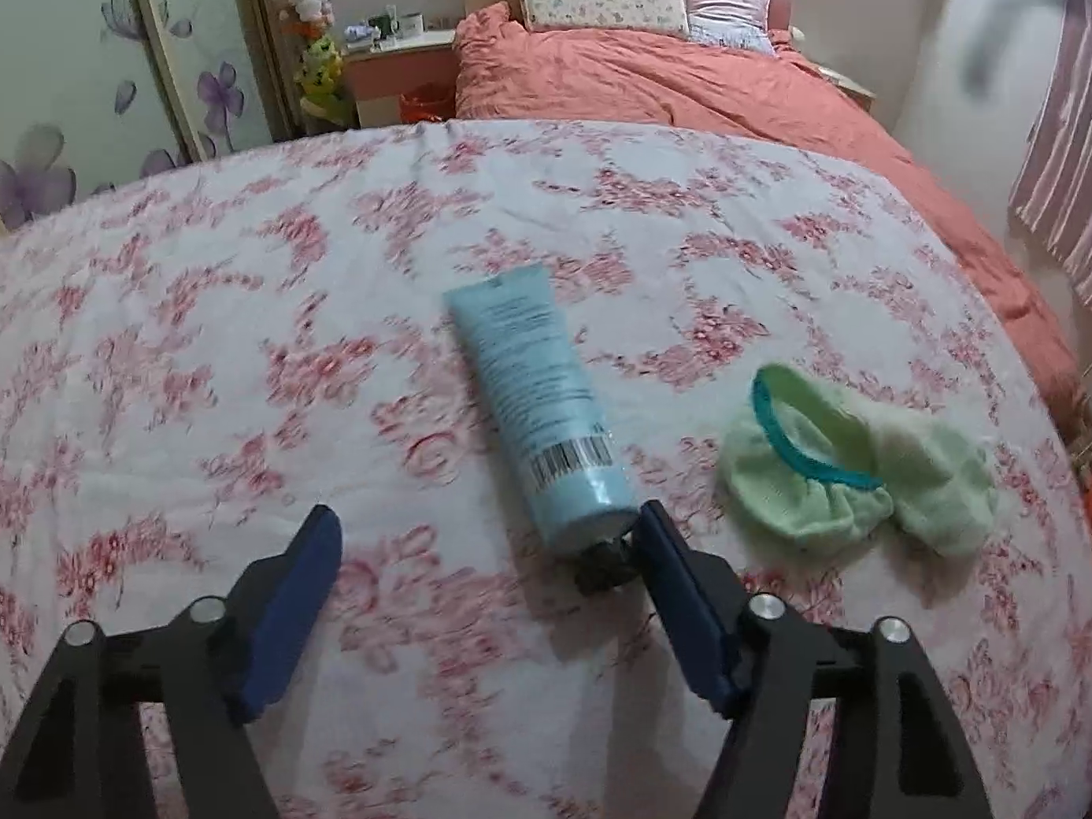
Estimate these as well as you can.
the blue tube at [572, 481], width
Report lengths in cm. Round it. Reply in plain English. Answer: A grasp on the blue tube at [572, 481] requires a jaw opening of about 3 centimetres.
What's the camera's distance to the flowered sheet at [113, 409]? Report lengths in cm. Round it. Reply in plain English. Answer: Looking through the camera, the flowered sheet at [113, 409] is about 15 centimetres away.
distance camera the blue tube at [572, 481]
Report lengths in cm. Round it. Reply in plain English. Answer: From where the picture was taken, the blue tube at [572, 481] is about 11 centimetres away.
